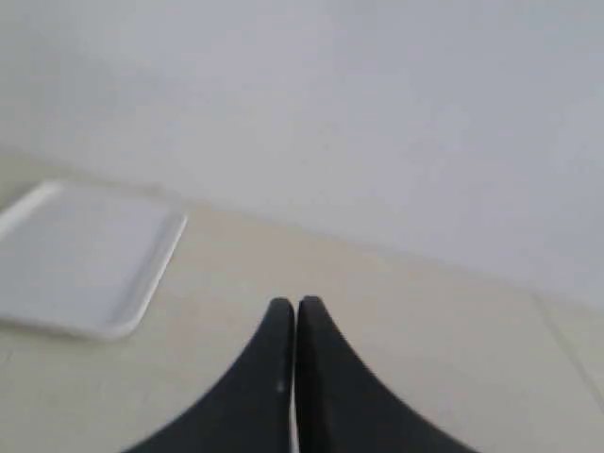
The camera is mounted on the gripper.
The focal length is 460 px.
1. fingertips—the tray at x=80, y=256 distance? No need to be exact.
The fingertips are 41 cm from the tray at x=80, y=256.
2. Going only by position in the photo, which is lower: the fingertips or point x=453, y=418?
Point x=453, y=418 is lower in the photo.
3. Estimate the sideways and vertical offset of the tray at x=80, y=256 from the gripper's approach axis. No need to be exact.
To line the gripper up with the tray at x=80, y=256 in its own frame, it should move 21 cm to the left and 14 cm down.
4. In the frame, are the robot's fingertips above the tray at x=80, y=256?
No.
